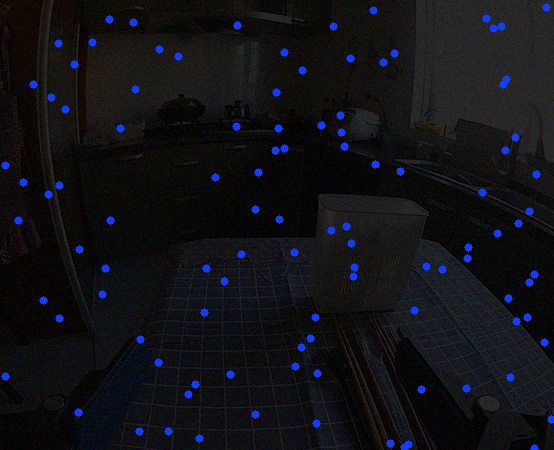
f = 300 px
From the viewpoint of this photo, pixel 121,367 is 0.08m away.
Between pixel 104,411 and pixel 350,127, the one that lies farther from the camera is pixel 350,127.
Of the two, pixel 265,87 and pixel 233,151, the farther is pixel 265,87.
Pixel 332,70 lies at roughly 2.03m from the camera.
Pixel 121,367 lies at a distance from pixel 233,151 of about 1.80m.
